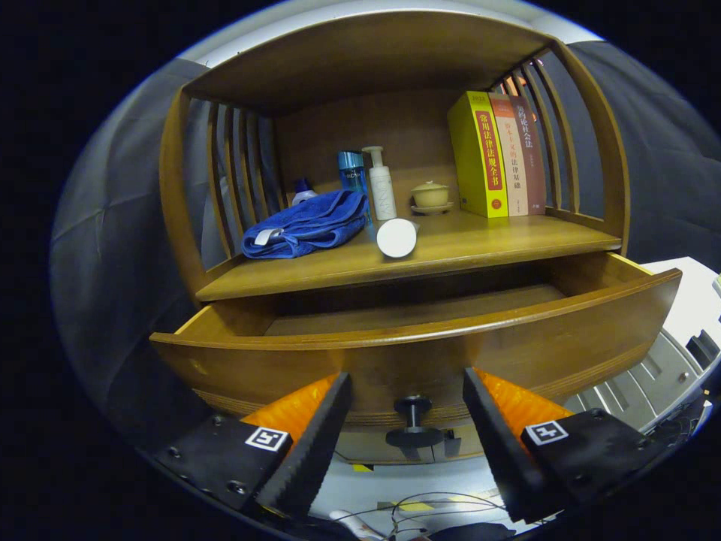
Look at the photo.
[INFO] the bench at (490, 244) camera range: 23.8 cm
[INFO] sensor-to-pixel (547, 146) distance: 26.9 cm
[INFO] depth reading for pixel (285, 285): 25.9 cm
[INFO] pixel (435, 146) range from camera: 48.1 cm
